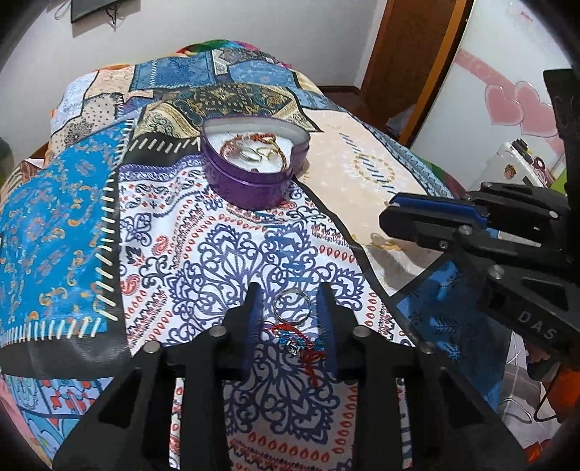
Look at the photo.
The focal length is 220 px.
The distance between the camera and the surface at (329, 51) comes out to 139.5 cm.
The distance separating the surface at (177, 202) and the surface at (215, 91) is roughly 19.2 cm.
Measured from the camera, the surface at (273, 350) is 10.7 cm away.
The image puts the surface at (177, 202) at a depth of 15.9 cm.
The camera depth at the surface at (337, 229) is 14.8 cm.
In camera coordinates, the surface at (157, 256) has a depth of 14.3 cm.
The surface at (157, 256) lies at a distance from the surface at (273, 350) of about 10.6 cm.
